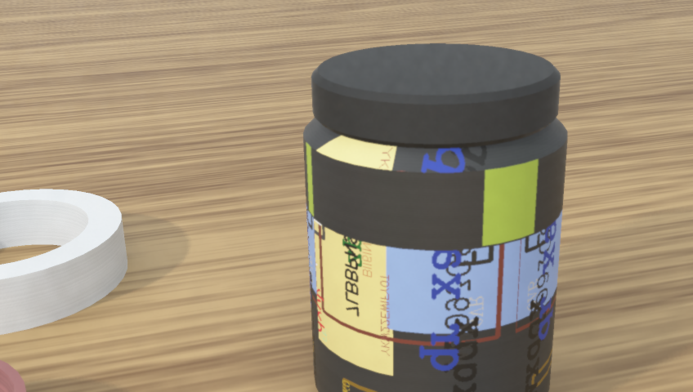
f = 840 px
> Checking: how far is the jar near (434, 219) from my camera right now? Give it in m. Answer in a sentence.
Its depth is about 0.231 m.
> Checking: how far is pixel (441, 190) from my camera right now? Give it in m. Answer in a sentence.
Its depth is about 0.228 m.
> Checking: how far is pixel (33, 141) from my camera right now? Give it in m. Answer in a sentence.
Its depth is about 0.585 m.
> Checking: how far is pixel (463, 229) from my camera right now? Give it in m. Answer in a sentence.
Its depth is about 0.232 m.
